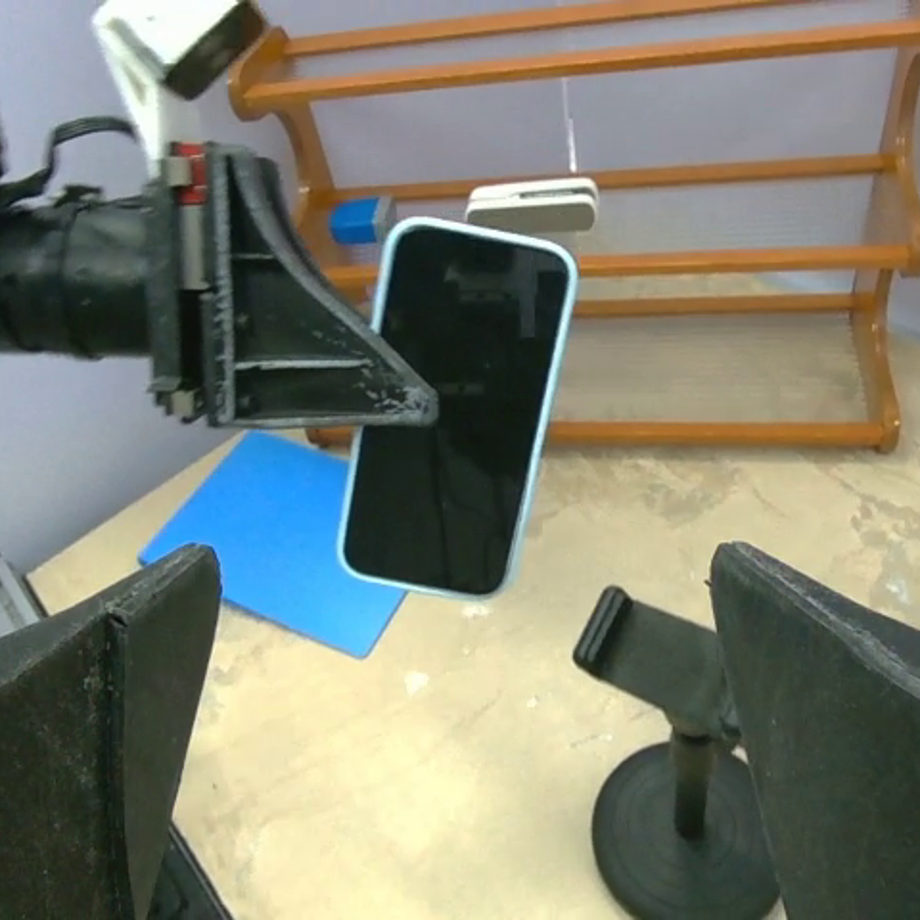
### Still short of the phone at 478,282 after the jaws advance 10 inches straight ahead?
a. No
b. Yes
a.

